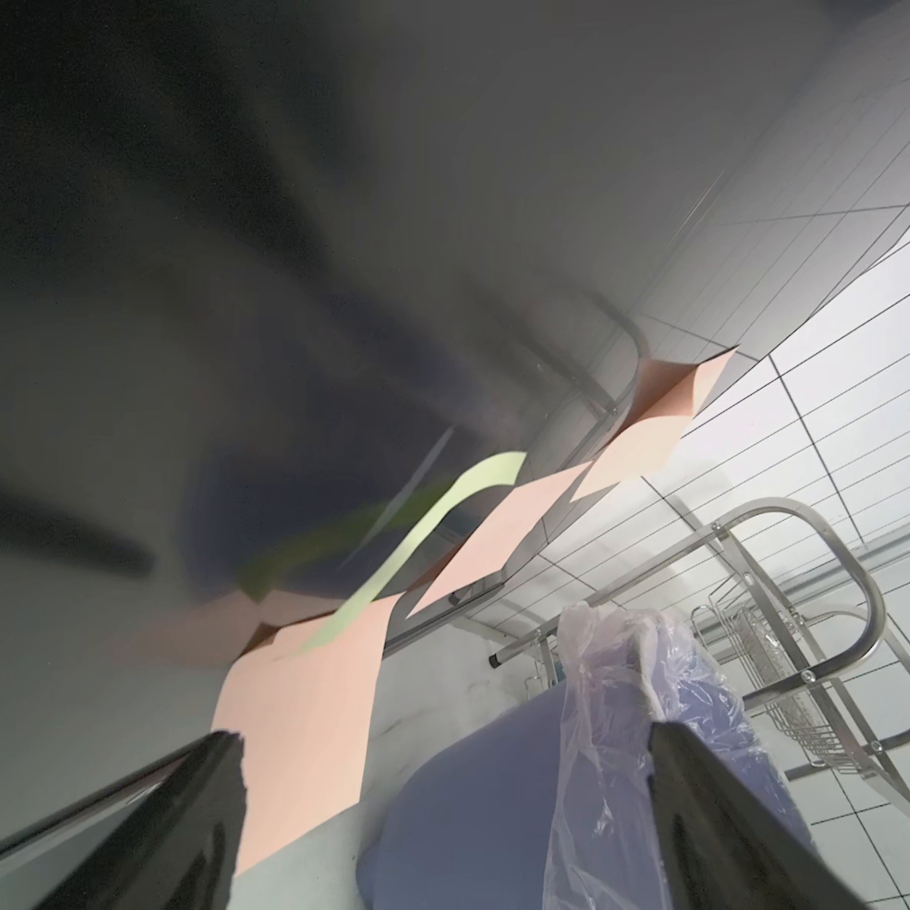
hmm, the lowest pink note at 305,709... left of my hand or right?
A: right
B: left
B
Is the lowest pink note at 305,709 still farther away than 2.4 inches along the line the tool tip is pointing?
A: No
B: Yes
A
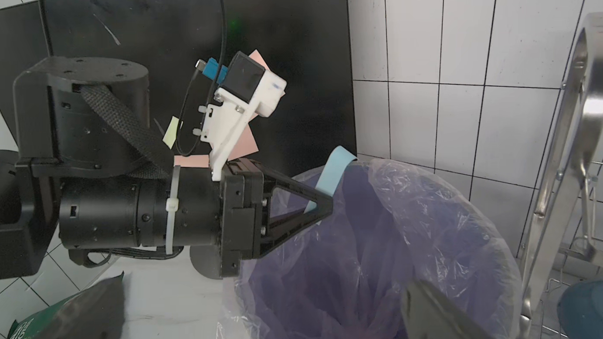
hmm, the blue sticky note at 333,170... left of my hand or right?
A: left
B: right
B
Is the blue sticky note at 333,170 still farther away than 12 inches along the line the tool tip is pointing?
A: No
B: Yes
A
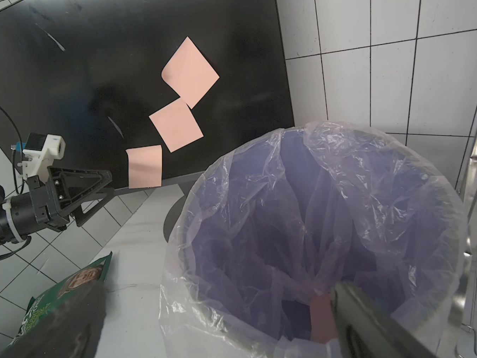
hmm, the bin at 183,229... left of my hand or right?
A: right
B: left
B
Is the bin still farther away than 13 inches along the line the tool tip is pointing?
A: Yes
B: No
B
